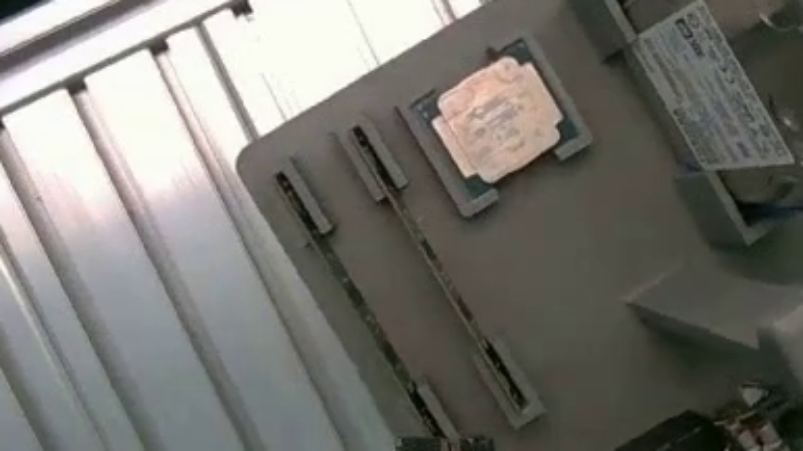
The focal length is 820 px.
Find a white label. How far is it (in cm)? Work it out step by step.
Position in the image: (685, 55)
Edge pixels: (664, 19), (750, 167)
Size in the image = √((750 - 664)² + (167 - 19)²) = 171 px
True size ≈ 6.2 cm
Distance from the camera = focal length · true size / size in the image = 820 · 6.2 / 171 = 29.7 cm
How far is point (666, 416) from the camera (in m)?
0.36
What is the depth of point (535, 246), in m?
0.36
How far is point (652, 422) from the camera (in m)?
0.36
